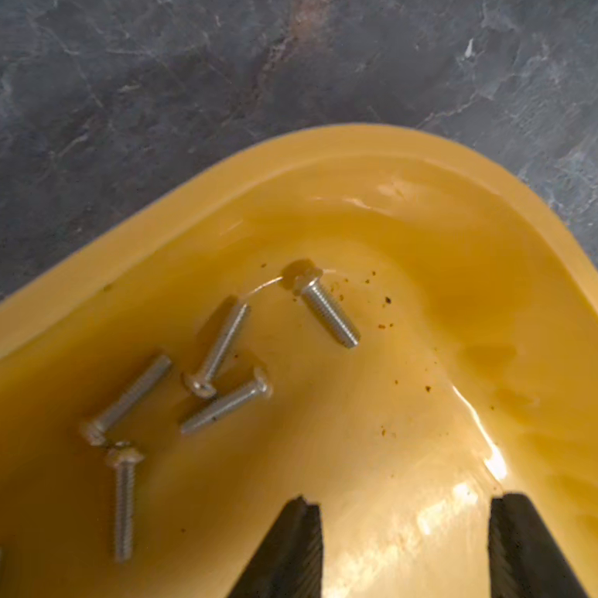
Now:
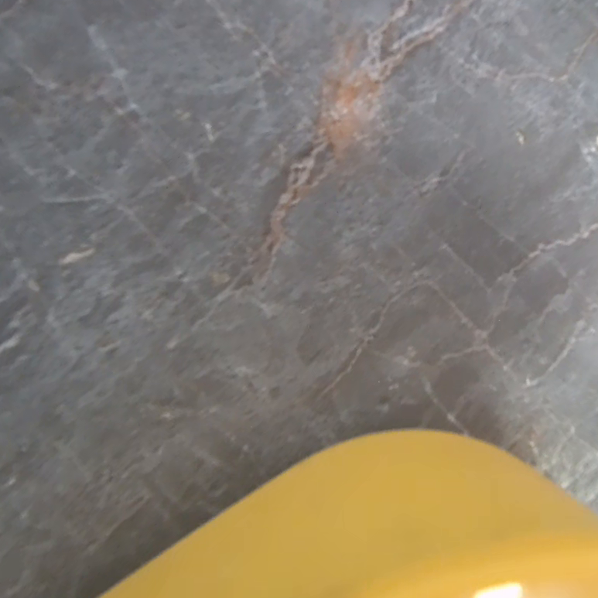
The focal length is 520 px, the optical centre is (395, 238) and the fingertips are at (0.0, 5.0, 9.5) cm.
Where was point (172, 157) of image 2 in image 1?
[193, 33]
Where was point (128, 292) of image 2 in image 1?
[162, 114]
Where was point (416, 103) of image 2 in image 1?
[350, 18]
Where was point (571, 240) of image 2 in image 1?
[450, 113]
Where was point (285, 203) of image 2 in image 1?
[267, 69]
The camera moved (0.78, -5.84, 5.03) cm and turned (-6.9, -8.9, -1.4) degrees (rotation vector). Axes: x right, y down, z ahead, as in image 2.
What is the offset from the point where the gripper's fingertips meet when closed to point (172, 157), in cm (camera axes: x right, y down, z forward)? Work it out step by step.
Match in image 1: (193, 33)
Lens distortion: small, but non-square pixels can throw off triangulation
Depth by eye ≈ 9.4 cm
Right of the camera = (x - centre x) · depth / focal length = (172 - 395) · 9.4 / 520 = -4.0 cm
Down from the camera = (y - centre y) · depth / focal length = (157 - 238) · 9.4 / 520 = -1.5 cm
Offset = (right, down, depth) - fingertips = (-4.0, -1.5, 9.4) - (0.0, 5.0, 9.5) = (-4.0, -6.5, -0.1) cm
Between the fingers? no
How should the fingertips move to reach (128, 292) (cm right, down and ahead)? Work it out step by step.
Match in image 1: (162, 114)
Lens distortion: small
With the camera's turn undone = (162, 114) rotated by (6.9, 8.9, 1.4) degrees = (251, 50)
Parallax in y = 50 - 292 = -242 px
Pixels from centre = 50 - 238 = -188 px
Depth = (focal length · move down - pixels from centre · move ahead) / parallax = (520 · (-5.84) - (-188) · 5.03) / (-242) = (-3036.8 - (-945.64)) / (-242) = -2091.16 / (-242) = 8.6 cm
Right of the camera = (x - centre x) · depth / focal length = (128 - 395) · 8.6 / 520 = -4.4 cm
Down from the camera = (y - centre y) · depth / focal length = (292 - 238) · 8.6 / 520 = 0.9 cm
Offset = (right, down, depth) - fingertips = (-4.4, 0.9, 8.6) - (0.0, 5.0, 9.5) = (-4.4, -4.1, -0.9) cm
Between the fingers? no
